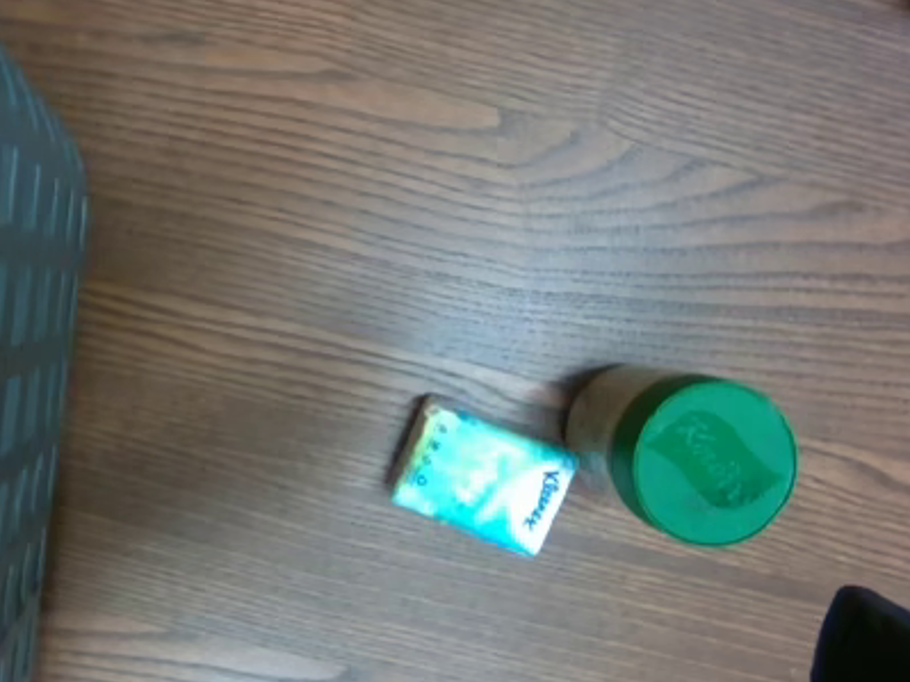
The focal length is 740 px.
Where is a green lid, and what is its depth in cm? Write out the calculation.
Location: (703, 452)
Edges: (621, 417), (787, 500)
Apparent size = √((787 − 621)² + (500 − 417)²) = 186 px
Real size ≈ 6.9 cm
Distance from the camera = focal length × real size / apparent size = 740 × 6.9 / 186 = 27.5 cm
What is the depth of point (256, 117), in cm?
35.1
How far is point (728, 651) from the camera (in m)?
0.378
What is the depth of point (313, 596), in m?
0.369
